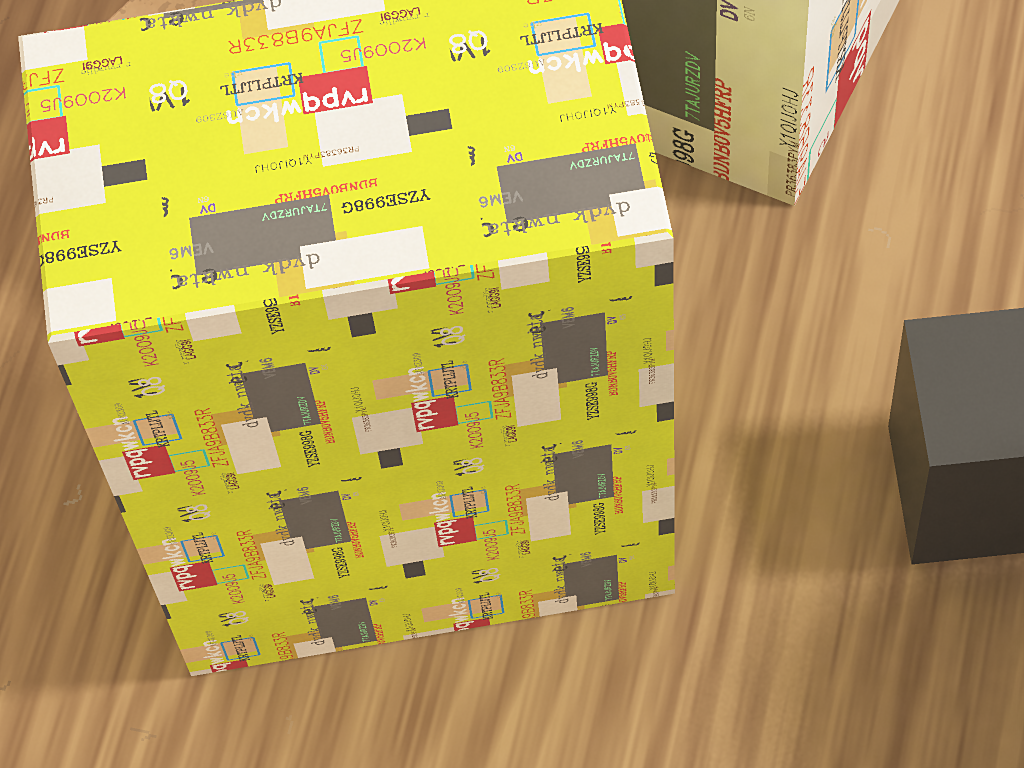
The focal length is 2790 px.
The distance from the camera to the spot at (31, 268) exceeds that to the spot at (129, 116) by 159 mm.
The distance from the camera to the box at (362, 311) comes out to 450 mm.
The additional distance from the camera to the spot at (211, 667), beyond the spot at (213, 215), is 120 mm.
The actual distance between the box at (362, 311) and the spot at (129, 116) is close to 52 mm.
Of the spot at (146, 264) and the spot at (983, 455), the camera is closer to the spot at (146, 264).
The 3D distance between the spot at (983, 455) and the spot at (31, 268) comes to 218 mm.
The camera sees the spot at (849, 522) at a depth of 581 mm.
